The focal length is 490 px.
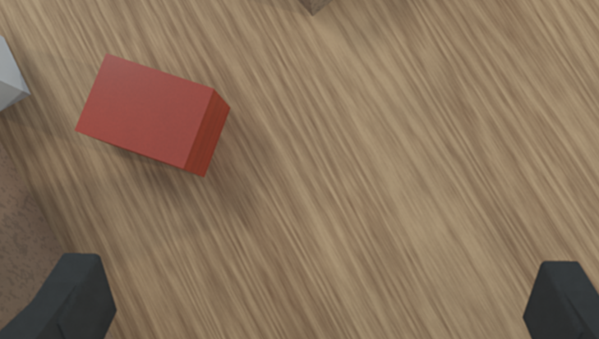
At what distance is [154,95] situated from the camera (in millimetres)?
176

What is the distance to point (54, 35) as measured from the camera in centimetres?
21.1

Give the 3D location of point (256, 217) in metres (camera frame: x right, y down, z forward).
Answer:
(-0.017, 0.019, 0.192)

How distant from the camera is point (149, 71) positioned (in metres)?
0.177

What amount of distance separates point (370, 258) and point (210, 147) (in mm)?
75

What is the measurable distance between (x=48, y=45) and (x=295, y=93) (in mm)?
107

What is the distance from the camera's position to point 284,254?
0.189 meters

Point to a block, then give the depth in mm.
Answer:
(154,114), 175 mm

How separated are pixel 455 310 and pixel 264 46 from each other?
0.128 meters

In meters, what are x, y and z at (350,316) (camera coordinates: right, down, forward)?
(0.019, 0.056, 0.184)

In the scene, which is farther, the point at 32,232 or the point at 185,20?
the point at 185,20

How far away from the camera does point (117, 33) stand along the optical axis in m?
0.208

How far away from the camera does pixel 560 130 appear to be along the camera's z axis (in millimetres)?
186

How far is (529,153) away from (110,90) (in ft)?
0.518

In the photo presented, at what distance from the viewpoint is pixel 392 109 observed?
0.193 m

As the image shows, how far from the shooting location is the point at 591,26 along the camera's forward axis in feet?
0.626
